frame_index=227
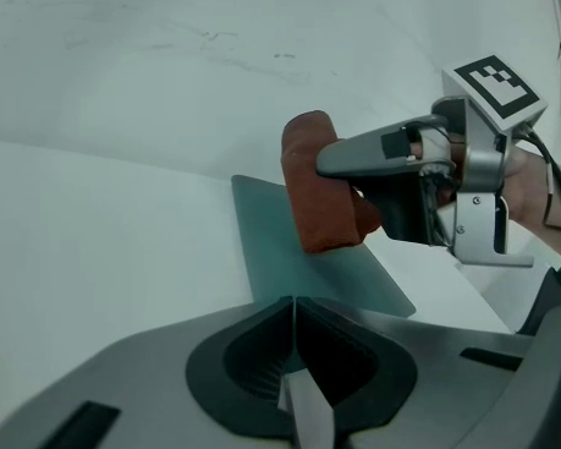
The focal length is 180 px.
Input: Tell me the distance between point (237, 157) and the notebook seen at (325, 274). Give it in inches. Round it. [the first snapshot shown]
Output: 8
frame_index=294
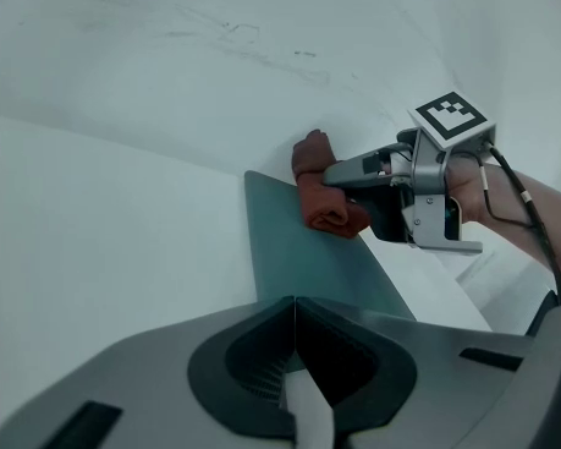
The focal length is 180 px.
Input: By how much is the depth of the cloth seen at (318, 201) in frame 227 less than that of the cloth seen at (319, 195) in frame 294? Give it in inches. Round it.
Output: 2
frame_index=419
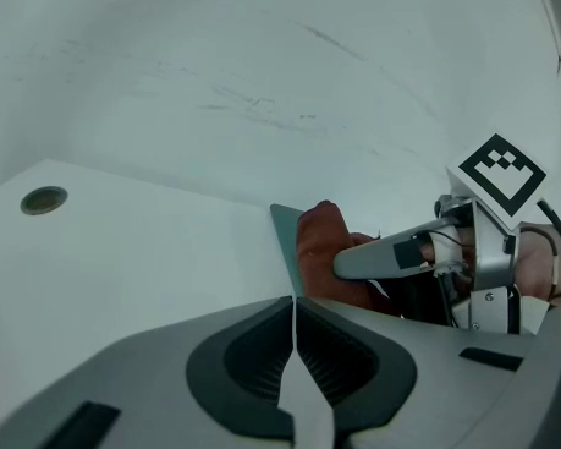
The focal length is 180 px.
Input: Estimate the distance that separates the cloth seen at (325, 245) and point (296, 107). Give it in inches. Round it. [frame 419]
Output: 9
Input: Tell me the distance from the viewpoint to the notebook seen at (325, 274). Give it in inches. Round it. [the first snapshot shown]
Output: 6
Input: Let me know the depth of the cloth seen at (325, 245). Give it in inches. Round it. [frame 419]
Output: 7
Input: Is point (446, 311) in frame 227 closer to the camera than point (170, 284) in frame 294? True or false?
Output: false
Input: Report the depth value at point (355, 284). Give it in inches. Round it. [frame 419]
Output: 6
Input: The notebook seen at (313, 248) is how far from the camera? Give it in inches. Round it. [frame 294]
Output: 7
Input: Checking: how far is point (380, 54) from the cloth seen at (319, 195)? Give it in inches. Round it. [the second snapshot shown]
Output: 9
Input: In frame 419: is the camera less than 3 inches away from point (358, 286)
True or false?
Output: false
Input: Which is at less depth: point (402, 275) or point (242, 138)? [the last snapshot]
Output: point (402, 275)
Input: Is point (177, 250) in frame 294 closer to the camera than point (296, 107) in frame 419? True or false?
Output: true
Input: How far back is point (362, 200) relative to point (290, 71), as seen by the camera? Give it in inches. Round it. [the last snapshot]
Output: 6
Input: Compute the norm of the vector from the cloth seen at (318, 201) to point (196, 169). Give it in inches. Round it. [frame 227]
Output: 7
